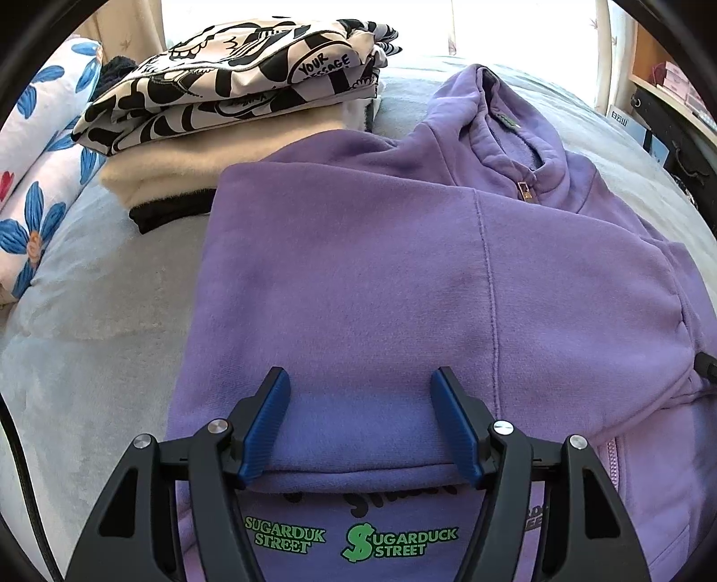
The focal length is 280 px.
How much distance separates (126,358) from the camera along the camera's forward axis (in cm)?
13.6

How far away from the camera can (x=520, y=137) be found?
0.793ft

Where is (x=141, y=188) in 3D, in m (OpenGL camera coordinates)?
(-0.203, 0.109, -0.184)

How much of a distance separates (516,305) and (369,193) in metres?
0.101

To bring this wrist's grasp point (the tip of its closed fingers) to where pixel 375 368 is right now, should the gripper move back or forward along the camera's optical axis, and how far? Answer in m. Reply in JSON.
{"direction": "back", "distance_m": 0.021}

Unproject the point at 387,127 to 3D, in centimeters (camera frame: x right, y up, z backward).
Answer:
(3.5, 20.3, -27.1)

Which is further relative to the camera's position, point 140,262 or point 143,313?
point 140,262

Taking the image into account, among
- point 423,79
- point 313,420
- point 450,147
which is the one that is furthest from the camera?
point 423,79

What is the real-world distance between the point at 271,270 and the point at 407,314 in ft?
0.230

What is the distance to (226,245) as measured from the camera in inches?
5.41

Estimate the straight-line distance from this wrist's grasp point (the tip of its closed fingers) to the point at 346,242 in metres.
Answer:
0.067

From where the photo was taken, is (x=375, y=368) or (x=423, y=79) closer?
(x=375, y=368)

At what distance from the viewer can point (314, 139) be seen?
154 mm

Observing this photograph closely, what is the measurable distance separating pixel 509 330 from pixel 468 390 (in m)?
0.035

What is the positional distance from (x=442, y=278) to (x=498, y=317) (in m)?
0.033

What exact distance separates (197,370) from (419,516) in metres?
0.112

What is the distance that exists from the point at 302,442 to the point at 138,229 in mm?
283

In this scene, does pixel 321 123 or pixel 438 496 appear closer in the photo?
pixel 438 496

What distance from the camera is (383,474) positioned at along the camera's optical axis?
8.8 cm

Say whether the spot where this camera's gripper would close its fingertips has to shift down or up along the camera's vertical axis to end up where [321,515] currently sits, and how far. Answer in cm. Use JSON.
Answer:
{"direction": "down", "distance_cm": 4.8}

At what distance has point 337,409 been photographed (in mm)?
103

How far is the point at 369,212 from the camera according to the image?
0.147 metres

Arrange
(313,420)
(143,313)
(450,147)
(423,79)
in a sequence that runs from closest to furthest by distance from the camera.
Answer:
(313,420), (143,313), (450,147), (423,79)

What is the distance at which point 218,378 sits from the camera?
0.107 m

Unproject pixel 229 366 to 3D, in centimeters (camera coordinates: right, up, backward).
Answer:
(-5.6, -2.8, -11.0)

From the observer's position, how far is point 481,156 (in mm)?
199

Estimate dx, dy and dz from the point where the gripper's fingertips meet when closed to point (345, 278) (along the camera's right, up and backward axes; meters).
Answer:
(-0.005, 0.047, 0.000)
